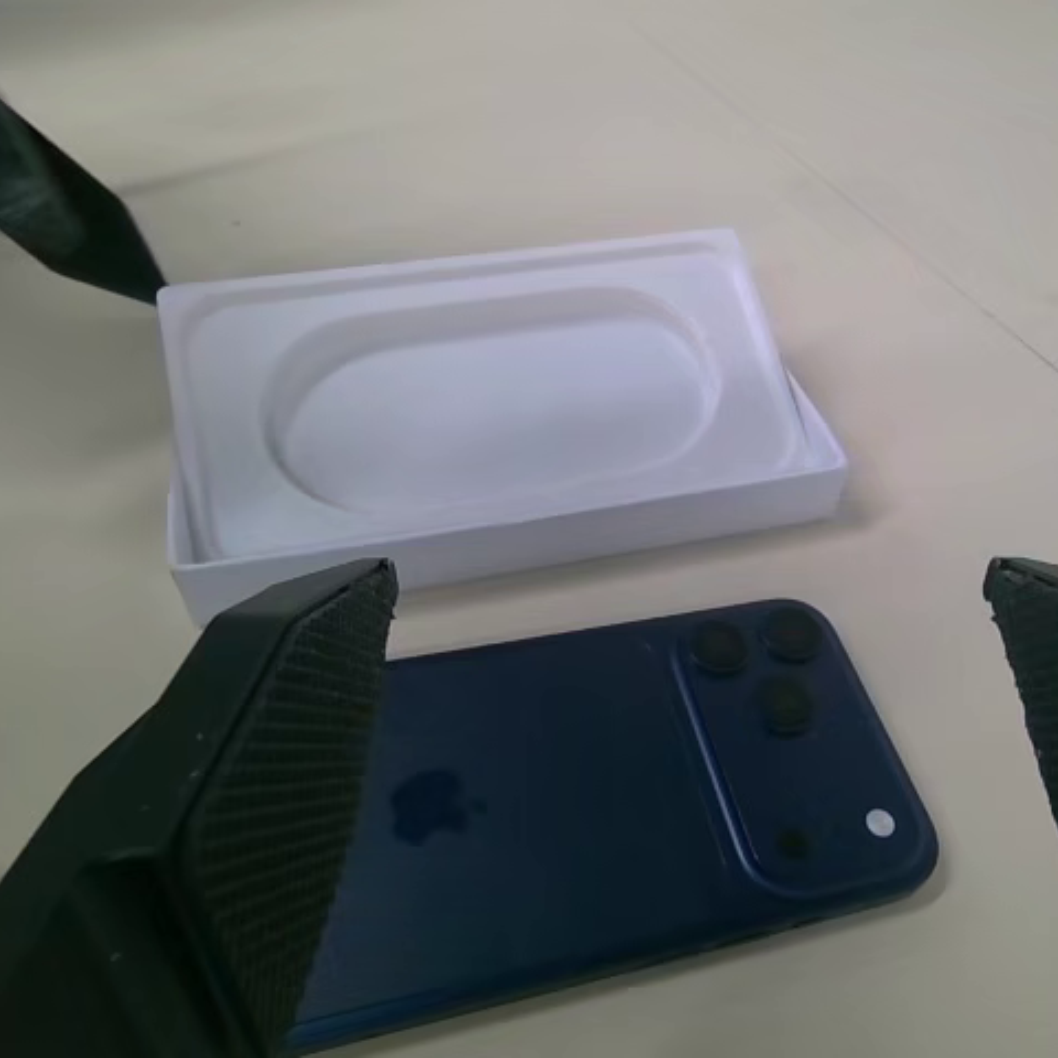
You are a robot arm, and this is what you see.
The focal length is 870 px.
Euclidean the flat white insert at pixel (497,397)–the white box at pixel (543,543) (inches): 2.3
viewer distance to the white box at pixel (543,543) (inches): 8.7
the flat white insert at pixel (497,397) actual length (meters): 0.168
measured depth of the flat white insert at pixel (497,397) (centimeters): 25.8
